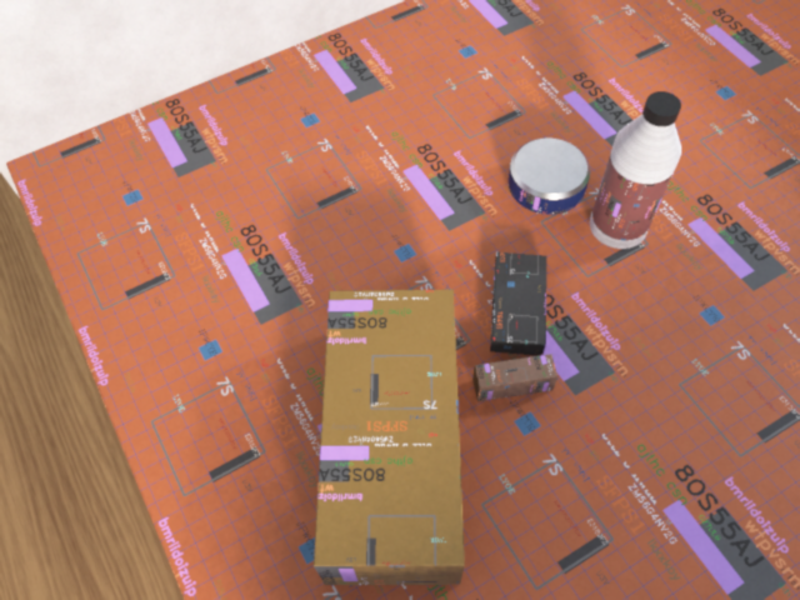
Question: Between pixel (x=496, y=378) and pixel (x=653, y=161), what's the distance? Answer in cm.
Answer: 24.0

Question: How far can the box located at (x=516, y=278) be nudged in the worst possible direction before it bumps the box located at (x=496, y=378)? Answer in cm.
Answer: 1.3

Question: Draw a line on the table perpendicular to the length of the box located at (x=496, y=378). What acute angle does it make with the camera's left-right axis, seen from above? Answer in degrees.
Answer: 84

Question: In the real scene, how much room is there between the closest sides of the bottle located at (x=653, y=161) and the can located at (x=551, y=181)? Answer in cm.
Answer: 1.7

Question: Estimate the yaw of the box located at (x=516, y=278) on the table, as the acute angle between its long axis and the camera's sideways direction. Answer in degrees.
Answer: 84

